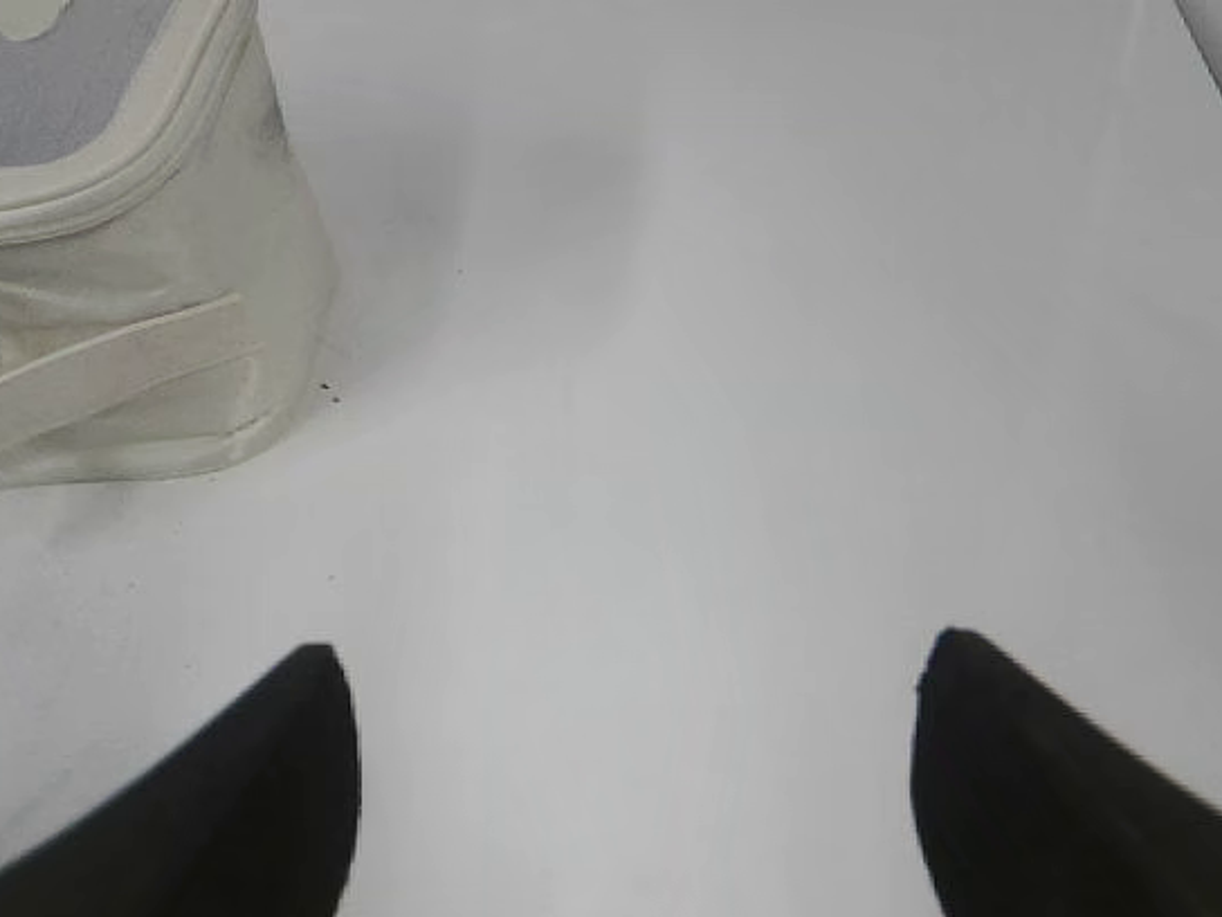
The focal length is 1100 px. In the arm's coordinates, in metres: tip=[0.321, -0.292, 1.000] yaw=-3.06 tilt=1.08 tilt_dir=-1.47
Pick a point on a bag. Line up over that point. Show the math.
Bag: at (133, 270)
Where the gripper would land: below the picture
Error right in the picture ~ -0.155 m
Error up in the picture ~ 0.208 m
Picture right, in the arm's axes = (cos(yaw), sin(yaw)) = (cos(-3.06), sin(-3.06)) = (-0.997, -0.082)
Picture up, in the arm's axes = (-sin(yaw), cos(yaw)) = (0.082, -0.997)
Move = error right * picture right + error up * picture up = -0.155 * (-0.997, -0.082) + 0.208 * (0.082, -0.997) = (0.172, -0.195) m
New position = tip + move = (0.321, -0.292) + (0.172, -0.195) = (0.493, -0.487) m
Length of the move = sqrt(0.172**2 + (-0.195)**2) = 0.260 m
Lined up before the move (within 0.02 m)? 0.260 >= 0.02, so no
